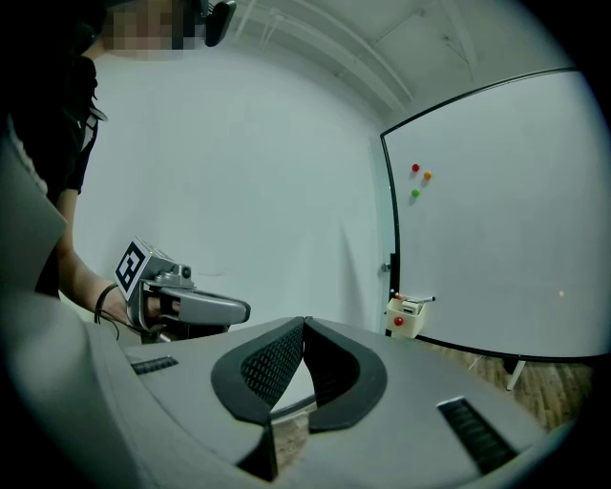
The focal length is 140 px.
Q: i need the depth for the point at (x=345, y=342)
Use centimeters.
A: 6.8 cm
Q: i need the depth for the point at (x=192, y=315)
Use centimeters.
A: 12.3 cm
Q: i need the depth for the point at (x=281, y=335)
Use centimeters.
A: 7.5 cm
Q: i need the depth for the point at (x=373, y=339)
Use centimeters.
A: 6.8 cm
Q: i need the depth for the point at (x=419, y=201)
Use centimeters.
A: 43.7 cm
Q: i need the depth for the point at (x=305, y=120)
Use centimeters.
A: 88.4 cm
